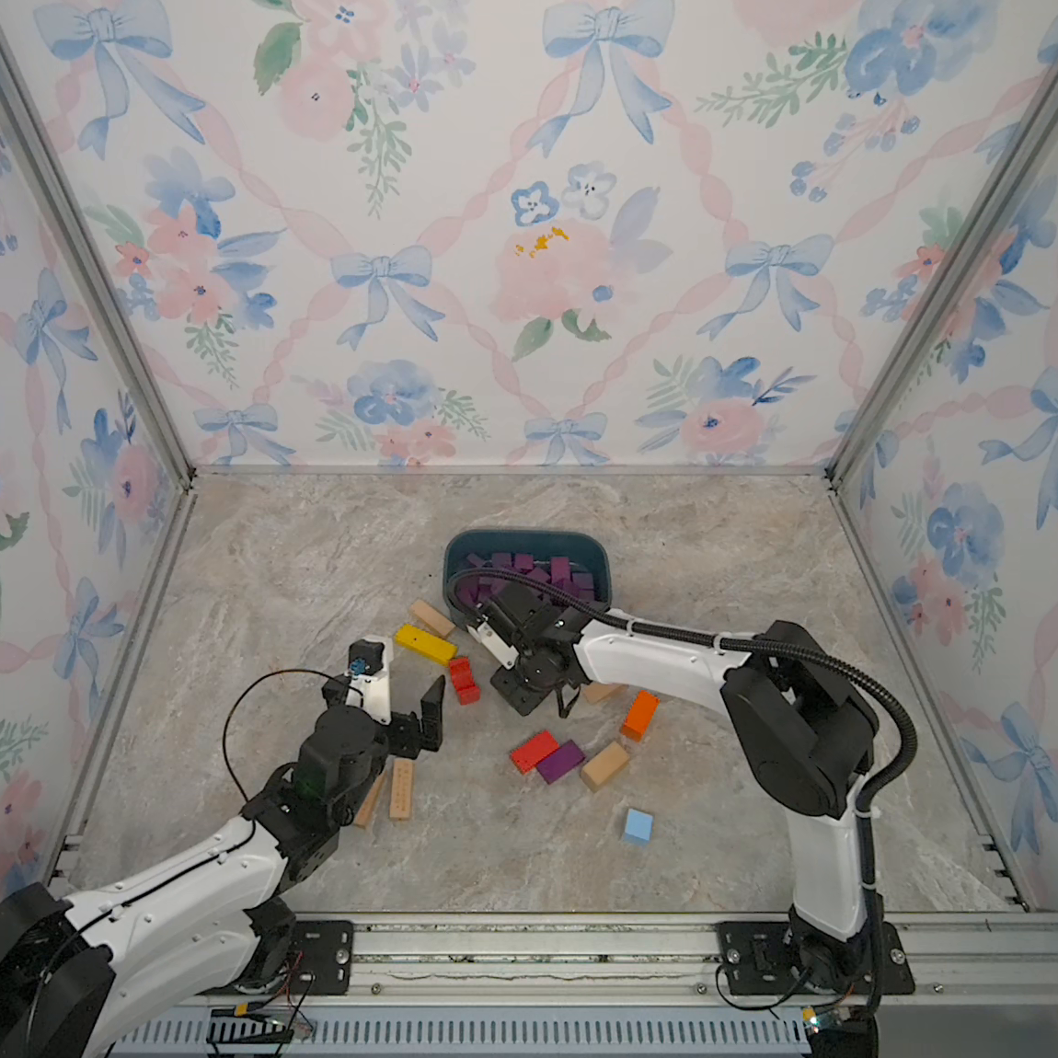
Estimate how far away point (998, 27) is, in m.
0.754
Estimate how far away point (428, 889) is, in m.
0.807
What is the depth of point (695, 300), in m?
1.018
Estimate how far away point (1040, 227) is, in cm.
83.6
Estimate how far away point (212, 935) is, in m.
0.607
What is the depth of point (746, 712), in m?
0.514
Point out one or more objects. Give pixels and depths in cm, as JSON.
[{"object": "red arch brick", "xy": [468, 691], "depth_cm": 94.9}, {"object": "aluminium front rail", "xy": [396, 956], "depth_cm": 77.3}]
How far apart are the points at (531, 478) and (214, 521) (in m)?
0.550
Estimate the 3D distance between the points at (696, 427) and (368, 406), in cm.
57.3
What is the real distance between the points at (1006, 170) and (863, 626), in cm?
61.9
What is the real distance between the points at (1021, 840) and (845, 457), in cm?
63.6
